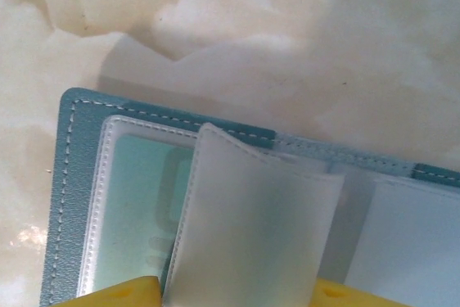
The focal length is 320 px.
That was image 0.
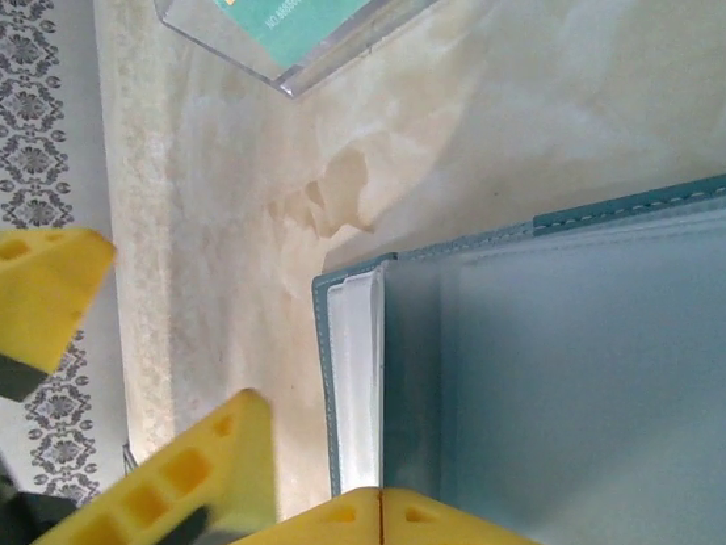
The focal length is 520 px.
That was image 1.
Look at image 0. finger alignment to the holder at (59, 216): left 49 mm / up 21 mm
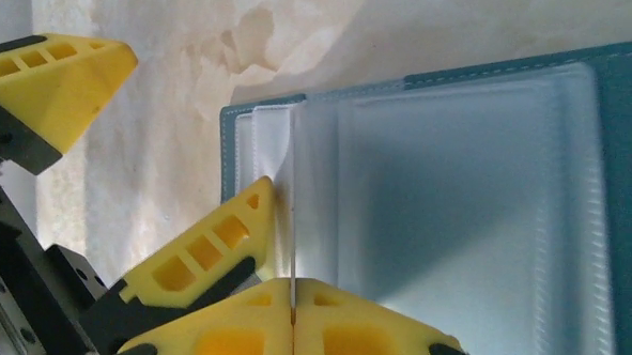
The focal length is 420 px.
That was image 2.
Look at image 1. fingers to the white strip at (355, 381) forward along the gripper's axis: 65 mm
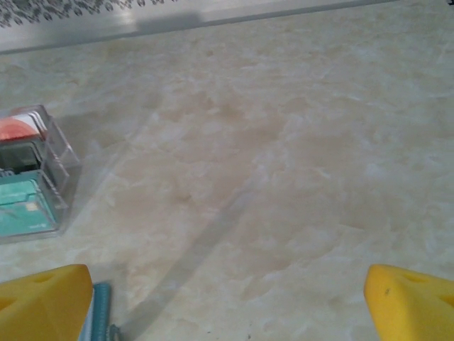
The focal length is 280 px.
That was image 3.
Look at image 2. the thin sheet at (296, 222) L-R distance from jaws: right 2 mm
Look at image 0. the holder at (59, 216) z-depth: 92 mm
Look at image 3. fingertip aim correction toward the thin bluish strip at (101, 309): left 108 mm / down 136 mm
